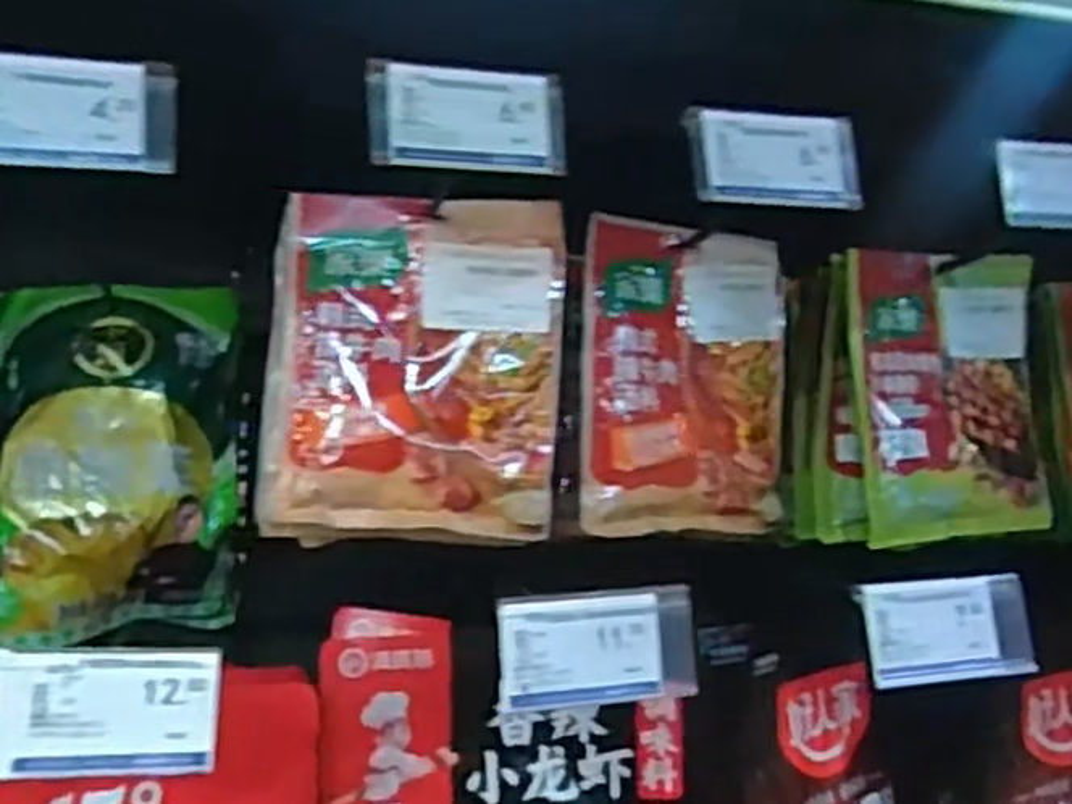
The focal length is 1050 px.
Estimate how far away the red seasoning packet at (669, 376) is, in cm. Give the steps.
Edges: (677, 226), (677, 531)
Physical size ≈ 15.6 cm
Size in pixels = 531 - 226 = 305 px
Depth = focal length × physical size / size in pixels = 1050 × 15.6 / 305 = 53.7 cm
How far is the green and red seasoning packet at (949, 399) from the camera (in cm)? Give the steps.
Edges: (932, 254), (955, 538)
Physical size ≈ 15.7 cm
Size in pixels = √((955 - 932)² + (538 - 254)²) = 285 px
Depth = focal length × physical size / size in pixels = 1050 × 15.7 / 285 = 57.8 cm
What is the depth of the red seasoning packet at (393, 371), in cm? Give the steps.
Edges: (413, 197), (413, 540)
Physical size ≈ 15.9 cm
Size in pixels = 540 - 197 = 343 px
Depth = focal length × physical size / size in pixels = 1050 × 15.9 / 343 = 48.7 cm
